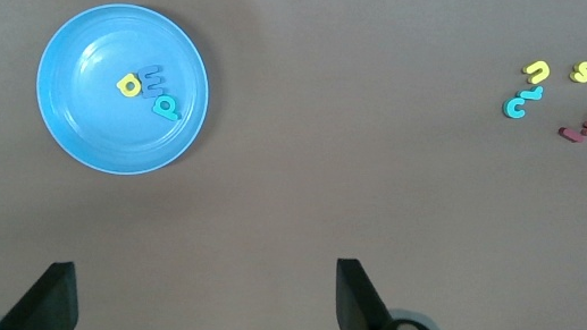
Width across the blue plate at (112, 132), please. (in centimeters) A rough figure will do. Leave out the unit. 20
Checking: how far is the blue plate at (112, 132) from my camera right now in centimeters? A rough figure will do. Leave out the unit. 53
